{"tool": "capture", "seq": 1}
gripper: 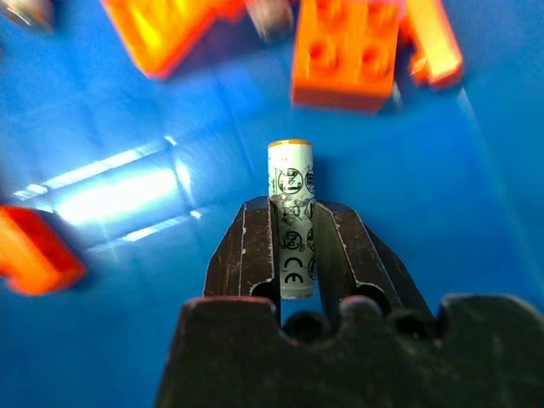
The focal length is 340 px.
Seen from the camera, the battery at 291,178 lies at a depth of 4 in.
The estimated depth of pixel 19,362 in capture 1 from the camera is 5 in.
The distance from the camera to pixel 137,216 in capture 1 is 5 in.
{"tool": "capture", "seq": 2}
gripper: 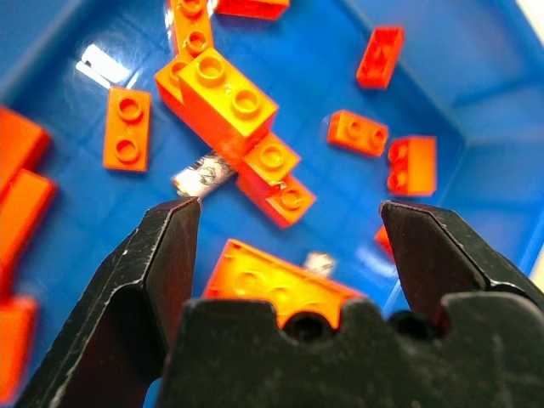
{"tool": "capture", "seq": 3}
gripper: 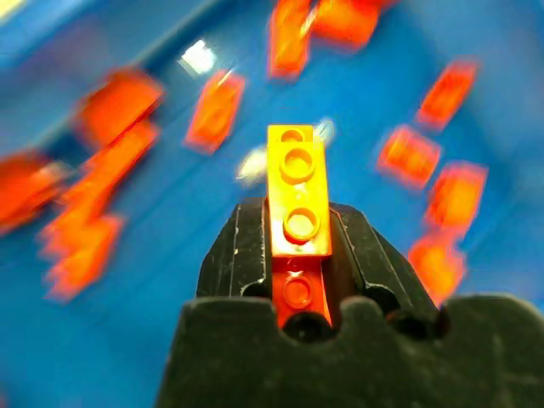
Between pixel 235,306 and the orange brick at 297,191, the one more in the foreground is pixel 235,306.
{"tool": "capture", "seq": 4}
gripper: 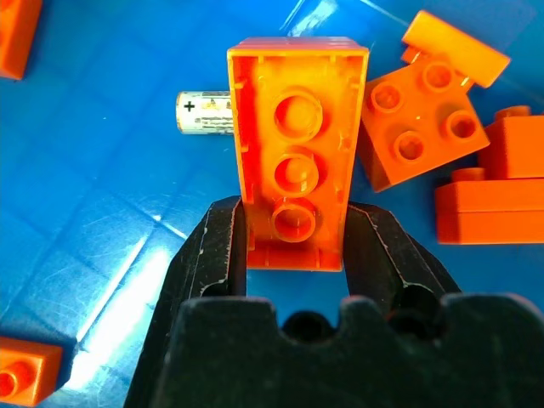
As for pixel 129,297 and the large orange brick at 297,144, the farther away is pixel 129,297.
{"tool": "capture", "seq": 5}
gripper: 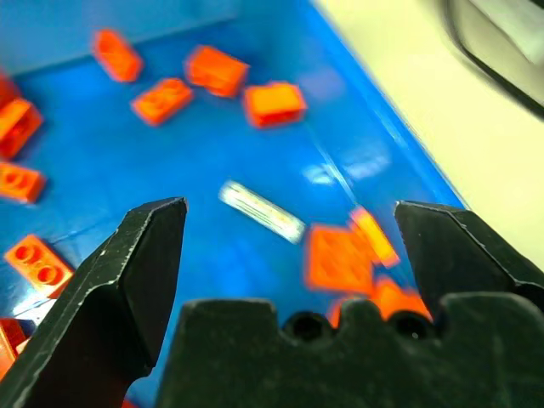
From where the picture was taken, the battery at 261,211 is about 7 in away.
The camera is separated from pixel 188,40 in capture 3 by 7 in.
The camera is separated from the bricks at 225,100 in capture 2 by 5 in.
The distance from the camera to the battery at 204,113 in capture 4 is 4 in.
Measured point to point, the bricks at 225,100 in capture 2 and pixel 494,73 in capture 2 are 6 in apart.
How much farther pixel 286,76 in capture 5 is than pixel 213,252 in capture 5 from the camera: 2 in.
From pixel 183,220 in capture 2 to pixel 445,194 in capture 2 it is 7 in.
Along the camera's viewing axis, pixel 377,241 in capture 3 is 3 in out.
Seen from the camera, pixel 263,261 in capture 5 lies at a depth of 7 in.
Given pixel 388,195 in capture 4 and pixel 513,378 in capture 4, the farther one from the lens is pixel 388,195 in capture 4.
